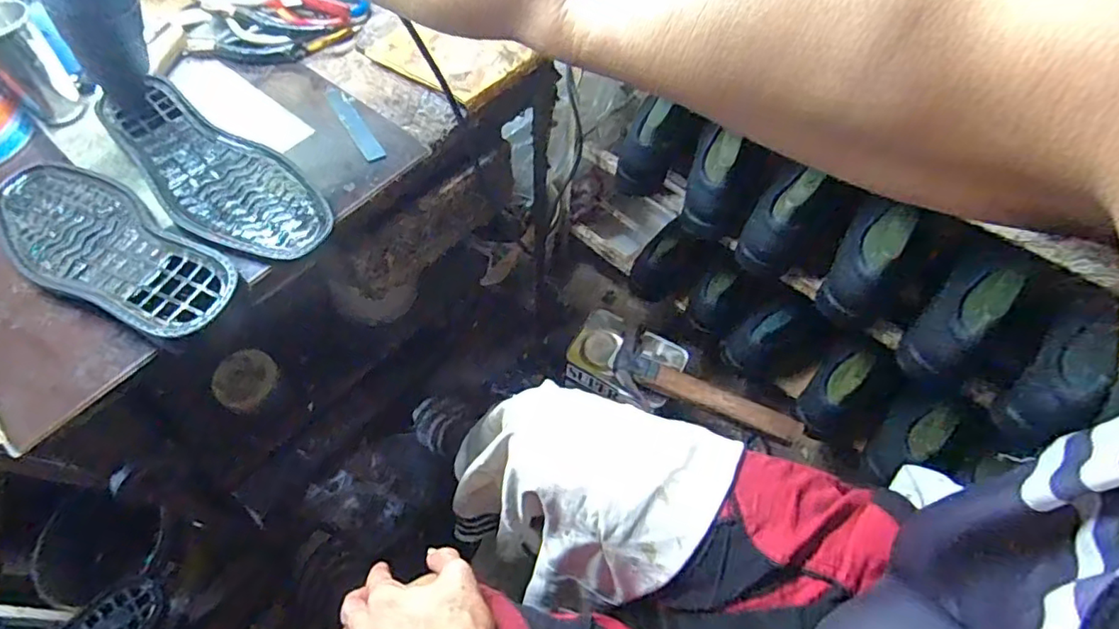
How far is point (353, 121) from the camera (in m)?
0.555
